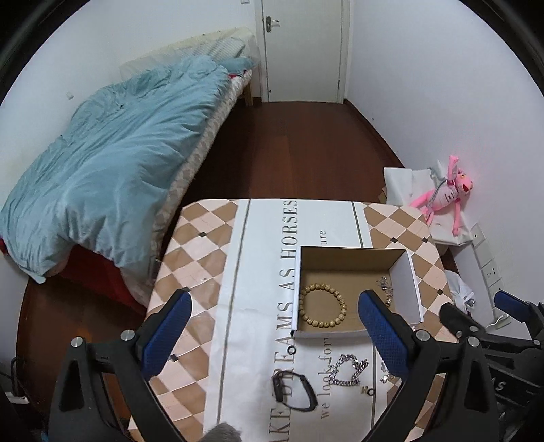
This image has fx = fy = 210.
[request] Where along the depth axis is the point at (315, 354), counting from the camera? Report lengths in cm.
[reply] Roughly 26.0 centimeters.
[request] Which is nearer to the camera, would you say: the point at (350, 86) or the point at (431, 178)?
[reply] The point at (431, 178), by the look of it.
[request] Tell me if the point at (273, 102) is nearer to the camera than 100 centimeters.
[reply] No.
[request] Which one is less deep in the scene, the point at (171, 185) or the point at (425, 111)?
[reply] The point at (171, 185) is closest.
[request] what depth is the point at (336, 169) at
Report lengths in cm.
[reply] Close to 122.4 centimeters.
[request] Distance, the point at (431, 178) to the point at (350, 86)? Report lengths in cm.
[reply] The distance is about 156.8 centimeters.
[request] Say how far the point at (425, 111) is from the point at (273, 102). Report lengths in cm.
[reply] 169.4 centimeters
